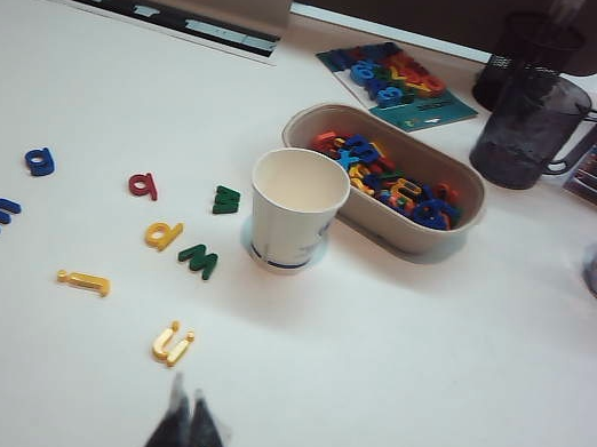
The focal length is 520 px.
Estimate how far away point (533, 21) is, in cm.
62.8
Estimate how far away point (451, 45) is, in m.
0.733
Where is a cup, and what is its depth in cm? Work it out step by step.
Position in the image: (301, 186)
Endpoints: (255, 257), (317, 154)
Apparent span = √((317 − 255)² + (257 − 154)²) = 120 px
True span ≈ 9.8 cm
Depth = focal length × true span / apparent span = 520 × 9.8 / 120 = 42.5 cm
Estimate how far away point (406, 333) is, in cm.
40.4
